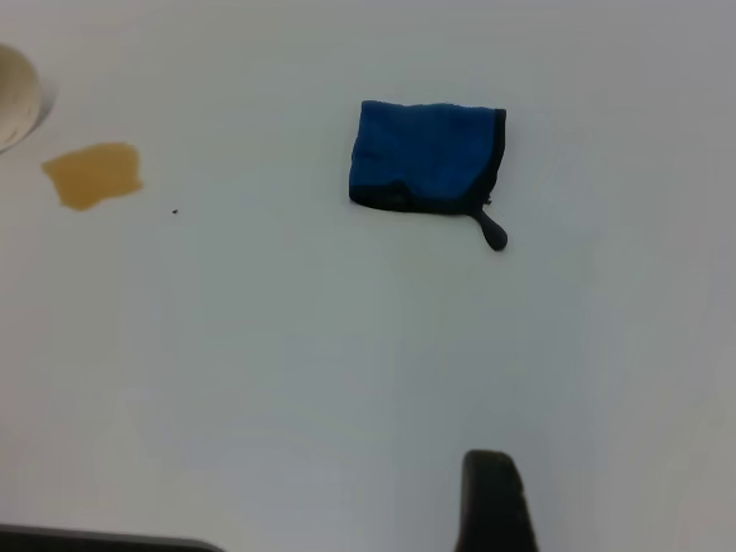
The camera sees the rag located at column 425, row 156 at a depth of 61cm.
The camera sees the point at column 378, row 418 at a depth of 50cm.
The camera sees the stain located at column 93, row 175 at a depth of 61cm.
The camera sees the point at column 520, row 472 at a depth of 48cm.
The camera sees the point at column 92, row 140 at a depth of 63cm.
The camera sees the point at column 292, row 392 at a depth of 51cm.
